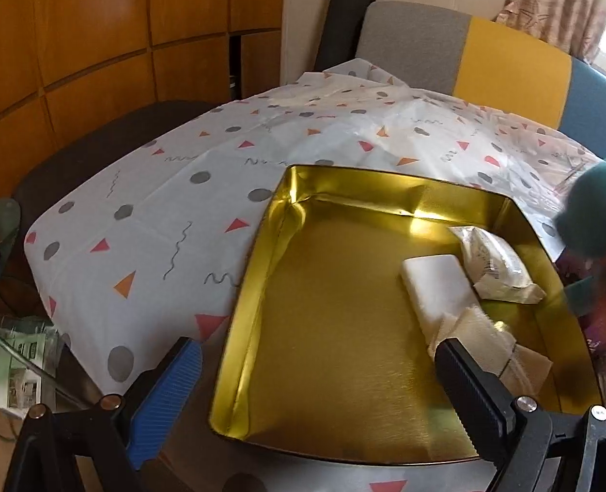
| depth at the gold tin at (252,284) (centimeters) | 22.1 |
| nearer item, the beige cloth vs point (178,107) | beige cloth |
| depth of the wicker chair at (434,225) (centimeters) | no wicker chair in view |
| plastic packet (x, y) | (494,259) |
